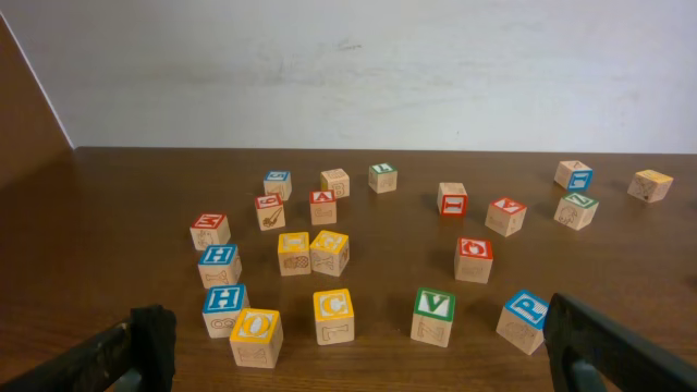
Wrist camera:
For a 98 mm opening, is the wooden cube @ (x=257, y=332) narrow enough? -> yes
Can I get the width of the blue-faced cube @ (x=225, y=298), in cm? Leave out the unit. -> 3.0
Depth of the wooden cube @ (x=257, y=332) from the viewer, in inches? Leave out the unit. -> 10.2
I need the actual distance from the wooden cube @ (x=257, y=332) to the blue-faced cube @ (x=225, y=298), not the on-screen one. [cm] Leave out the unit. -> 4.6
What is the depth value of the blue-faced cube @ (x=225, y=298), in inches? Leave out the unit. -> 11.3
